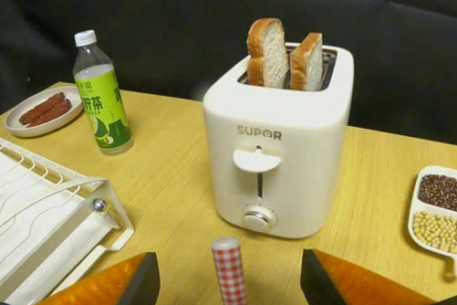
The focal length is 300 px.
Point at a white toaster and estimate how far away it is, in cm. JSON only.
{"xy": [275, 128], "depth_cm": 21.1}
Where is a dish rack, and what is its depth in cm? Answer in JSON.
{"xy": [8, 219], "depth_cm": 30.0}
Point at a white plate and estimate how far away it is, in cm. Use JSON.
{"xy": [20, 131], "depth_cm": 48.5}
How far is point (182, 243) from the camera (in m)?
0.293
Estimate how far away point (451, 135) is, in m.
0.506
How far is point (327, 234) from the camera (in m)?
0.289
